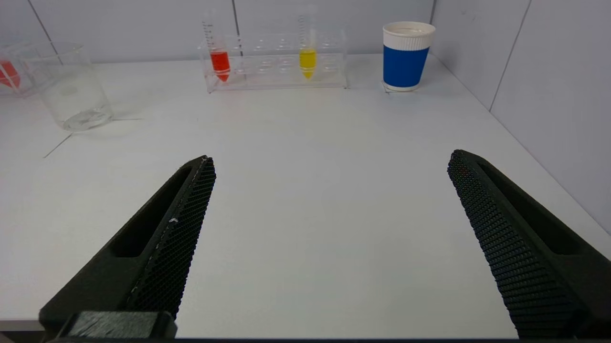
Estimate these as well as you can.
Camera-to-blue-and-white cup at 405,55 range? Reply in plain English.
The blue-and-white cup at 405,55 sits 46.1 cm from the camera.
55 cm: is point 267,303 farther than that from the camera? (yes/no)
no
Is point 441,55 at a shallower depth than point 110,278? (yes/no)
no
Camera-to-point 240,118 range? Reply in plain English.
Point 240,118 sits 45.1 cm from the camera.
closer to camera: point 308,113 or point 257,184? Reply in plain English.
Between point 308,113 and point 257,184, the one that comes first in depth is point 257,184.
Kindly provide the distance between the blue-and-white cup at 405,55 and point 267,303. Reply in plain English.
The blue-and-white cup at 405,55 and point 267,303 are 40.1 cm apart.
Work out how far point 5,143 is from the camera's viewpoint. Reply in plain English.
The camera sees point 5,143 at a depth of 42.2 cm.
Find the distance between point 5,143 and point 240,118. Reply in plain English.
Going straight from point 5,143 to point 240,118 covers 32.0 cm.
